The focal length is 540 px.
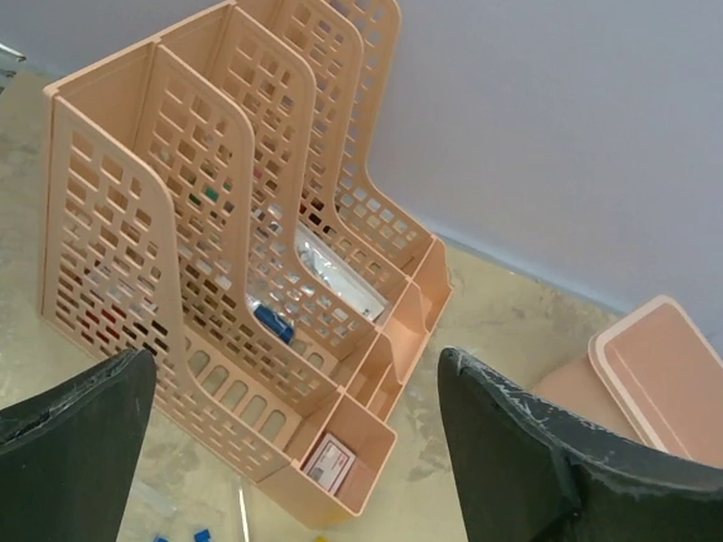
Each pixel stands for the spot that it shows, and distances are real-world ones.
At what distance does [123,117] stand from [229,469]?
31.5cm

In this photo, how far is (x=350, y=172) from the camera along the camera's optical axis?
0.630 metres

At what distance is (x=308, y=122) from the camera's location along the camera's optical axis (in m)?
0.411

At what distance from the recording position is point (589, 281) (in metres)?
0.867

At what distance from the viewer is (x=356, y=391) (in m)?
0.577

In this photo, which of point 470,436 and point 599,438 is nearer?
point 599,438

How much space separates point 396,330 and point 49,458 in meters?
0.545

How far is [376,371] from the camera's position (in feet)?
1.867

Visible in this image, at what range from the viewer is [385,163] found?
696 millimetres

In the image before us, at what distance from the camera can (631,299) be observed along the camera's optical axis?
2.958 feet

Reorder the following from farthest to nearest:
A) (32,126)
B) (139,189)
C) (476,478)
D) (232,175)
(32,126) > (232,175) > (139,189) > (476,478)

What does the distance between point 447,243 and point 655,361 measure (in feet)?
1.022

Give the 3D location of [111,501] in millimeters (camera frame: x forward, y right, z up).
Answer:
(114, -55, -50)

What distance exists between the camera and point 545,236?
79.1 centimetres

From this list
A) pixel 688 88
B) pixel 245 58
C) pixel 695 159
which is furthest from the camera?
pixel 695 159

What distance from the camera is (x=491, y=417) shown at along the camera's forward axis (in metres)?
0.105

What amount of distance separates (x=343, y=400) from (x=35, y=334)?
278 millimetres

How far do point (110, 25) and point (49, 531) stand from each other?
607mm

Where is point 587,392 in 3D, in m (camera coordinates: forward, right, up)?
(0.603, 0.242, -0.132)

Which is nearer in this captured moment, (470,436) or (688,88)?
(470,436)

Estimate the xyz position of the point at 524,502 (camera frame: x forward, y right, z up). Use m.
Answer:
(0.089, 0.026, -0.037)

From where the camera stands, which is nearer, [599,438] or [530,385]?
[599,438]

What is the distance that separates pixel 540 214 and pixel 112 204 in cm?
59.6
